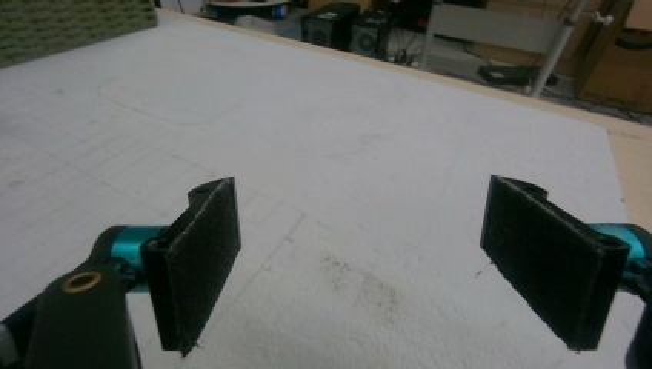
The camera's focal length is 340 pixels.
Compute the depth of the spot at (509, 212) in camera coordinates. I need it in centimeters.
about 8.9 centimeters

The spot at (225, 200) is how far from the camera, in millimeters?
about 94 millimeters

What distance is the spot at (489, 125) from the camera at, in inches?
about 12.7 inches

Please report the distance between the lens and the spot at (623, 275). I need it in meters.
about 0.066 meters

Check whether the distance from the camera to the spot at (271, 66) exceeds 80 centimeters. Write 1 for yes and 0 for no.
0

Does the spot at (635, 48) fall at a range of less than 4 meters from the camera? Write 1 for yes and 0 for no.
1

